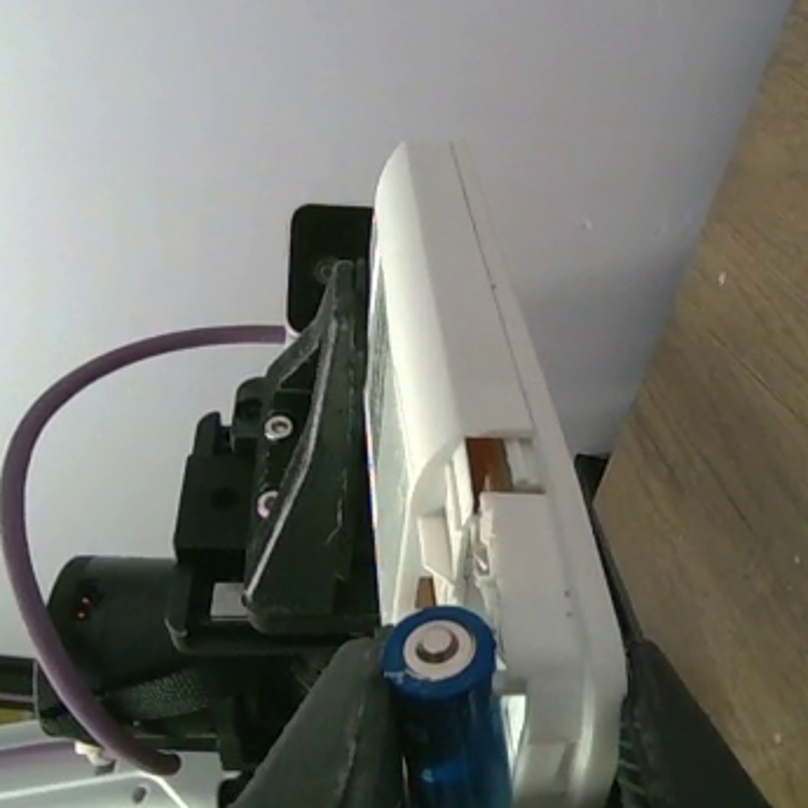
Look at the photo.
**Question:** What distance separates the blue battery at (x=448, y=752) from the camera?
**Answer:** It's 0.086 m away.

